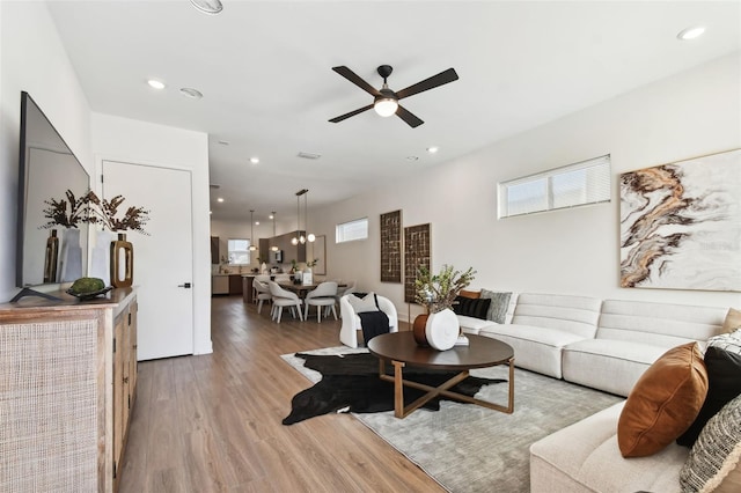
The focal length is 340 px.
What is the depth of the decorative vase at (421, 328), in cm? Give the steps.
Opposite edges: (422, 313), (422, 346)
Real span ≈ 28.6 cm
Span in pixels = 346 - 313 = 33 px
Depth = focal length · real span / span in pixels = 340 · 28.6 / 33 = 294.7 cm
